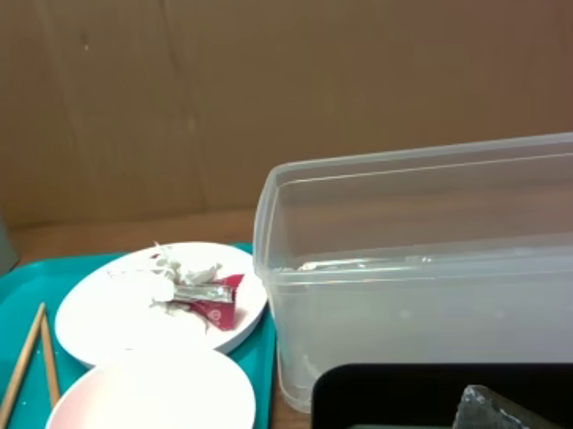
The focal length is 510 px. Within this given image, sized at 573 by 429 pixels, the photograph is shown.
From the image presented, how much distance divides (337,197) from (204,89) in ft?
0.72

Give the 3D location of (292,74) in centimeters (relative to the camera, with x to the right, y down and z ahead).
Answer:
(0.5, -15.0, 56.3)

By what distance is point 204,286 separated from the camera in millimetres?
407

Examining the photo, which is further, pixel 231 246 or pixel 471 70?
pixel 471 70

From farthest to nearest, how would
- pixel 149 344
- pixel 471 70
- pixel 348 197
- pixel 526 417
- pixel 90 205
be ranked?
1. pixel 90 205
2. pixel 471 70
3. pixel 348 197
4. pixel 149 344
5. pixel 526 417

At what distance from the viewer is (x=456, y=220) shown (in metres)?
0.47

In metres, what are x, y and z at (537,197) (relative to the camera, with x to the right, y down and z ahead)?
(0.203, -0.013, 0.456)

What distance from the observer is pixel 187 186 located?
631mm

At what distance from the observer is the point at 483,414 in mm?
91

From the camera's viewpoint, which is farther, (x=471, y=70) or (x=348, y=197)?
(x=471, y=70)

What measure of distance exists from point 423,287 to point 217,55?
0.37 metres

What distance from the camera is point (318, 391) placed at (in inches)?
11.45

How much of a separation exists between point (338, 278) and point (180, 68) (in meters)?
0.37

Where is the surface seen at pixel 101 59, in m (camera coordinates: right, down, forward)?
(-0.210, -0.178, 0.562)

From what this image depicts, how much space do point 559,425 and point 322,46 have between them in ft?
1.30

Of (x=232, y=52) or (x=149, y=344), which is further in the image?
(x=232, y=52)

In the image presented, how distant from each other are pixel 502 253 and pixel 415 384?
210 mm

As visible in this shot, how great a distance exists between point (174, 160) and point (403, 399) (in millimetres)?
408

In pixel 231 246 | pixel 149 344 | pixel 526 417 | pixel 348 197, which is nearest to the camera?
pixel 526 417

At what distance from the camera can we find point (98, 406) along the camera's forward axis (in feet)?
0.98

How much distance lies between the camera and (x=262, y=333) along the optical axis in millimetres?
399

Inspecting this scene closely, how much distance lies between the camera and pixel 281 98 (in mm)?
575

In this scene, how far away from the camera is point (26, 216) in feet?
2.18
